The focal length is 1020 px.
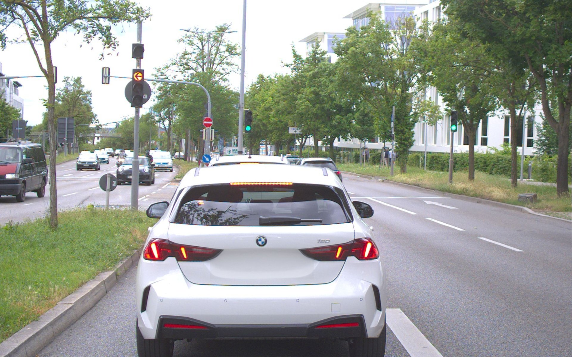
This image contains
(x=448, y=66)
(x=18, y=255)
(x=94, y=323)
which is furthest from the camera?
(x=448, y=66)

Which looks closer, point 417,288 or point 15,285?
point 15,285

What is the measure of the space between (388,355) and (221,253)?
1320mm

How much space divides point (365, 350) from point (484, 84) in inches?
1579

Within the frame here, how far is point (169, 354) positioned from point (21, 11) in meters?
9.75

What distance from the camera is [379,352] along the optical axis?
7.15 meters

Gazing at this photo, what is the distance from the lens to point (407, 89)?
69.0m

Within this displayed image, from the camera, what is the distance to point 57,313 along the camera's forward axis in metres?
9.17

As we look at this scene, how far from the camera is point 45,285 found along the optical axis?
10.4 metres

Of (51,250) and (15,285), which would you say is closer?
(15,285)

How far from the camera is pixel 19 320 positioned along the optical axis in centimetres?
841

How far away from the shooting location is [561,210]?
92.7 feet

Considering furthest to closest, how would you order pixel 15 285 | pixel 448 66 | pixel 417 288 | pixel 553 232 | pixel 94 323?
pixel 448 66 → pixel 553 232 → pixel 417 288 → pixel 15 285 → pixel 94 323

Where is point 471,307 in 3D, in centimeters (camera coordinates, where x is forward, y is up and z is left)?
(1074, -139, -198)

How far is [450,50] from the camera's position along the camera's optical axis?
127 feet

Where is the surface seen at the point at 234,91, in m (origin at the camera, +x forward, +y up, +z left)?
(67.29, 5.45, 3.24)

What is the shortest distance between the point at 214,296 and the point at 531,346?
309 cm

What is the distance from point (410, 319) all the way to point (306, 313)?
3255 millimetres

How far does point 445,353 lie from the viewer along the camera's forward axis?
8098mm

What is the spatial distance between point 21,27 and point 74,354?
934 cm

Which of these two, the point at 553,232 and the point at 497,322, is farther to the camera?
the point at 553,232

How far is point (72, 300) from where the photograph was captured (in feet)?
32.4

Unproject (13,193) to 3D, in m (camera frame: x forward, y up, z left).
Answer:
(33.47, -0.61, 8.87)
